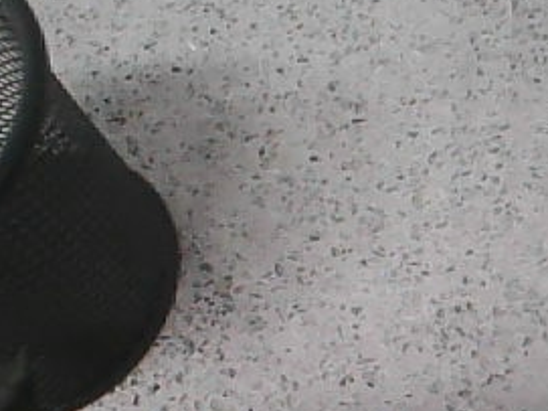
How much distance separates the camera from the spot at pixel (9, 175)? Answer in centimeters. Reply in plain English.
Its depth is about 19.2 cm.

The spot at pixel (37, 298) or the spot at pixel (255, 264), which one's closer? Reply in plain English.
Closer: the spot at pixel (37, 298)

How far does the camera sit from the spot at pixel (164, 134)? Answer in centimeters. Reply in plain English.
Looks like 30.5 cm.

Find the distance between the spot at pixel (65, 55) and the camera. Answer in centimeters. Reply in plain English.
Roughly 32.8 cm from the viewpoint.

What's the straight distance from the spot at pixel (164, 134) over to the spot at pixel (9, 175)? Answer in centimeters. Reply in plain English.
Straight line: 11.5 cm.

I want to know how far the spot at pixel (468, 11) is from the camera. Answer in centimeters. Reply in plain English.
29.8 cm or so.

Let me know the depth of the spot at pixel (443, 110). Answer in centimeters. Reply in plain English.
Roughly 28.5 cm from the viewpoint.

